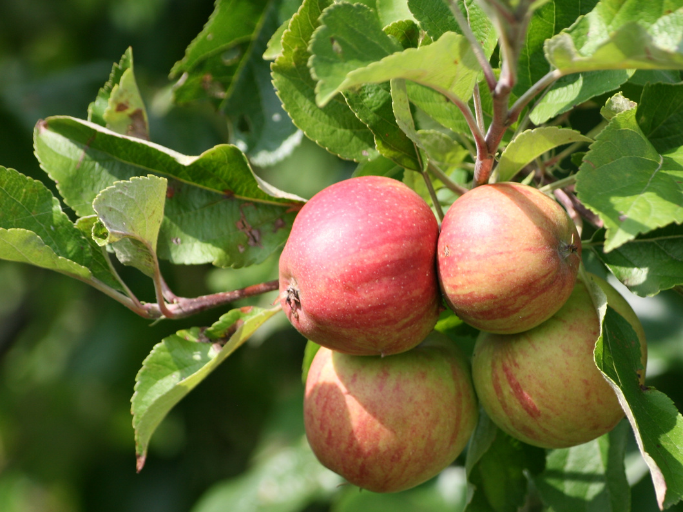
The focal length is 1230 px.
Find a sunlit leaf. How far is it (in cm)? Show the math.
Location: (191, 195)
Edge pixels: (35, 139), (287, 232)
Span in the image = sqrt((287 - 35)^2 + (232 - 139)^2) = 269 px
True span: about 10.0 cm
Distance from the camera = focal length * true span / span in the image = 1230 * 10.0 / 269 = 45.7 cm
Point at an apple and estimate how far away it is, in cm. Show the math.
Location: (363, 268)
Edge pixels: (356, 353), (369, 176)
Span in the image = sqrt((369 - 356)^2 + (353 - 176)^2) = 177 px
True span: about 5.9 cm
Distance from the camera = focal length * true span / span in the image = 1230 * 5.9 / 177 = 41.0 cm
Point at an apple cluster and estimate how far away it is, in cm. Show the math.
Location: (421, 370)
Edge pixels: (280, 298), (644, 342)
Span in the image = sqrt((644 - 280)^2 + (342 - 298)^2) = 367 px
True span: about 12.4 cm
Distance from the camera = focal length * true span / span in the image = 1230 * 12.4 / 367 = 41.6 cm
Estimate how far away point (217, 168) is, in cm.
45.0
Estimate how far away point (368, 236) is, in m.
0.397
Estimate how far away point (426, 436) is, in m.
0.437
